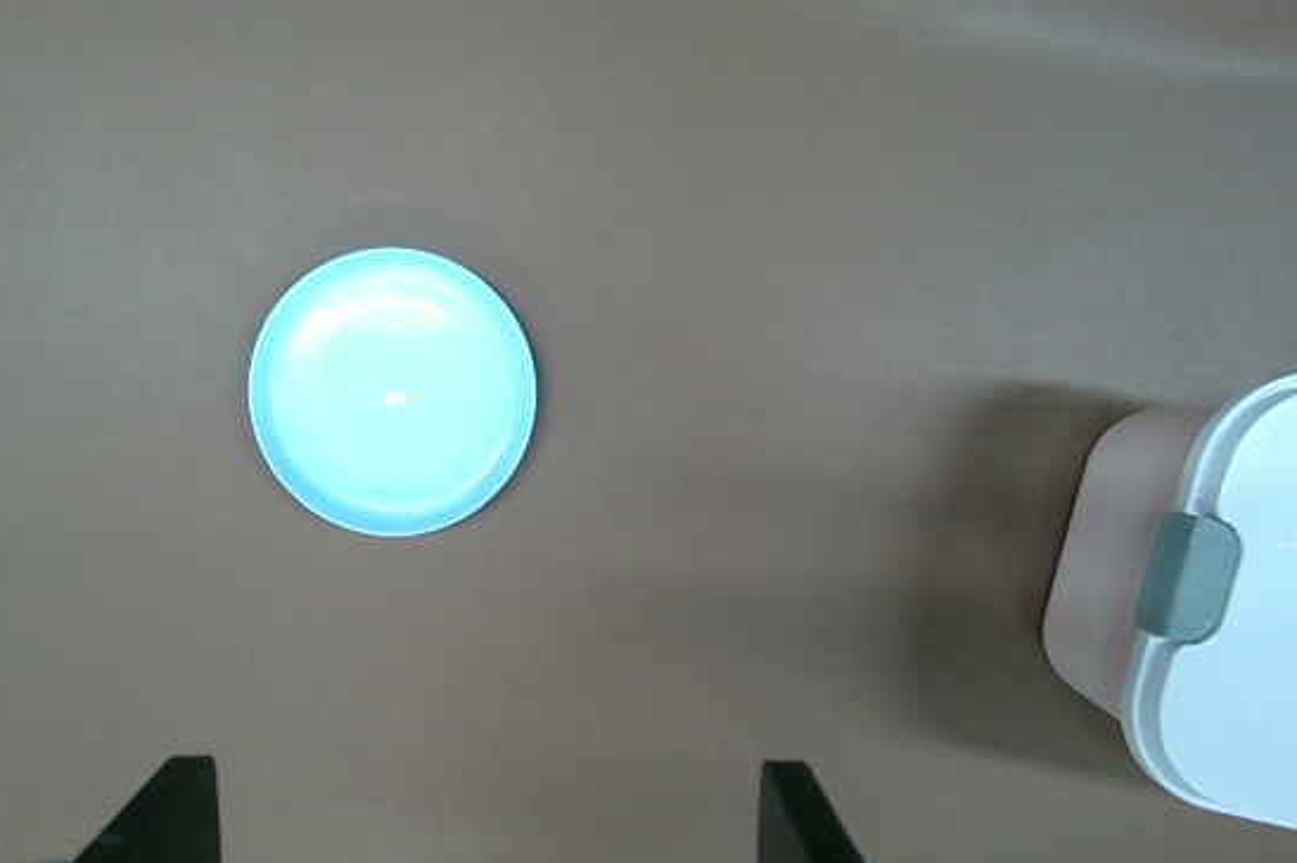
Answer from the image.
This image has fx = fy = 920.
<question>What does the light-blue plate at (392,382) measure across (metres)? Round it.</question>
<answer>0.19</answer>
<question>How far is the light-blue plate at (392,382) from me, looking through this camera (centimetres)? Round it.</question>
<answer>61</answer>
